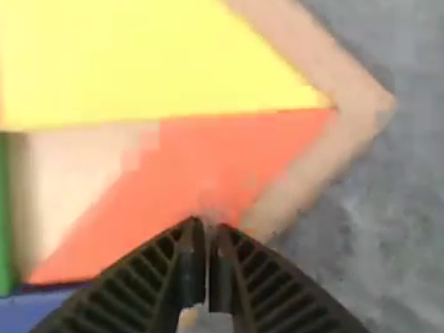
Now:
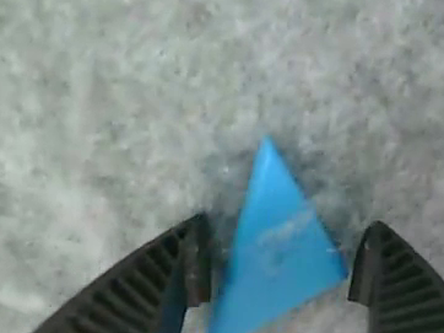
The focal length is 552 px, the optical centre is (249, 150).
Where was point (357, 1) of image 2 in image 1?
out of view
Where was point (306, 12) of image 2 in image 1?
out of view
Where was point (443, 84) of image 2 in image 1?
out of view
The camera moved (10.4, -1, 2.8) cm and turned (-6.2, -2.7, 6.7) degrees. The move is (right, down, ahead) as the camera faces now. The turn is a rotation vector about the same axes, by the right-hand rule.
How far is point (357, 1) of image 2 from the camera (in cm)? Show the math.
Same point in image 1: out of view, so can't triangulate
Estimated depth ~ 10.7 cm
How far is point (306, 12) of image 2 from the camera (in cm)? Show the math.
Same point in image 1: out of view, so can't triangulate
Estimated depth ~ 10.7 cm
